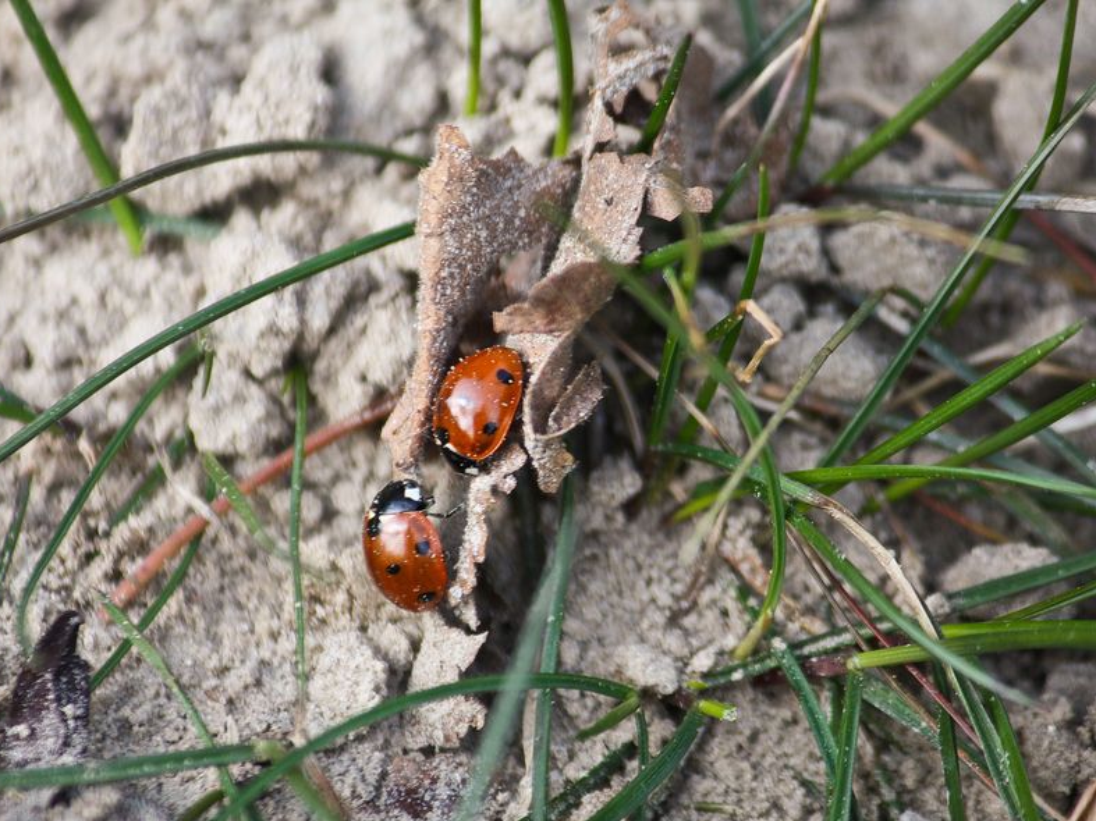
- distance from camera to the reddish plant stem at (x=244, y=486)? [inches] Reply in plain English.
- The depth of the reddish plant stem at (x=244, y=486) is 3.1 in.
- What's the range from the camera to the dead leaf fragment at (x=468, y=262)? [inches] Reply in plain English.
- The range from the camera to the dead leaf fragment at (x=468, y=262) is 3.0 in.
